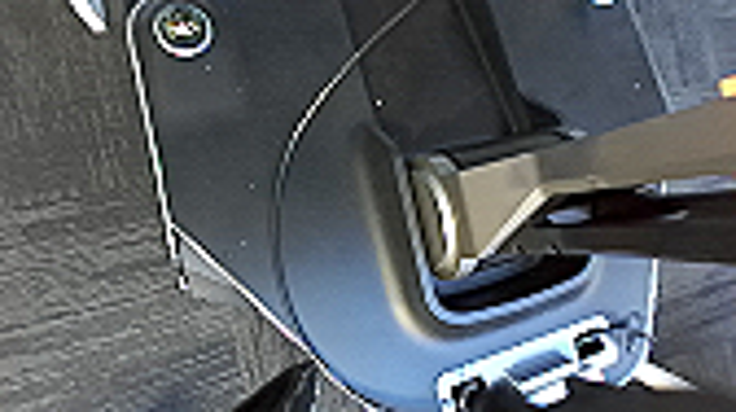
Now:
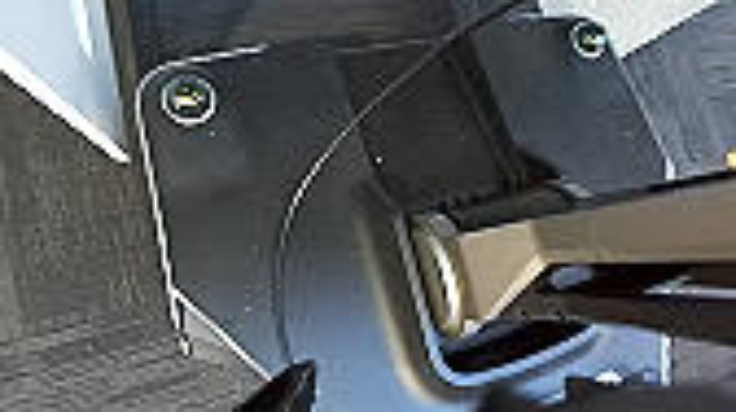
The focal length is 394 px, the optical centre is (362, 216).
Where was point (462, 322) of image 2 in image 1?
[457, 260]
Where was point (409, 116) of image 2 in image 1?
[412, 58]
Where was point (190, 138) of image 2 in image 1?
[185, 69]
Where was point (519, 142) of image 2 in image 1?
[523, 89]
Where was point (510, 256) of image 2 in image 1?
[510, 189]
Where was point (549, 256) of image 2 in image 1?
[549, 187]
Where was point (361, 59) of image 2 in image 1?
out of view
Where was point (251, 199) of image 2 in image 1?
[249, 135]
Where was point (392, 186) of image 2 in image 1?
[392, 129]
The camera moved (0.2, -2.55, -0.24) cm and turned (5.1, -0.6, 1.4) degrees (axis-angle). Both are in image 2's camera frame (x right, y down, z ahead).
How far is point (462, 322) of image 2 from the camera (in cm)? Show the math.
Same point in image 1: (457, 260)
Lens distortion: small
Without the rotation = (457, 260) rotated by (-5.1, 0.6, -1.4) degrees = (464, 294)
Shift in y = 294 − 322 = -28 px
Pixels from centre = 294 − 216 = 78 px
Depth = (focal length × move down − pixels from centre × move ahead) / shift = (394 × (-2.55) − 78 × (-0.24)) / (-28) = (-1004.7 − (-18.72)) / (-28) = -985.98 / (-28) = 35.2 cm
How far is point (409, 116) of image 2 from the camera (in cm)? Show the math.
Same point in image 1: (412, 58)
Lens distortion: small
Without the rotation = (412, 58) rotated by (-5.1, 0.6, -1.4) degrees = (411, 96)
Shift in y = 96 − 116 = -20 px
Pixels from centre = 96 − 216 = -120 px
Depth = (focal length × move down − pixels from centre × move ahead) / shift = (394 × (-2.55) − (-120) × (-0.24)) / (-20) = (-1004.7 − 28.8) / (-20) = -1033.5 / (-20) = 51.7 cm
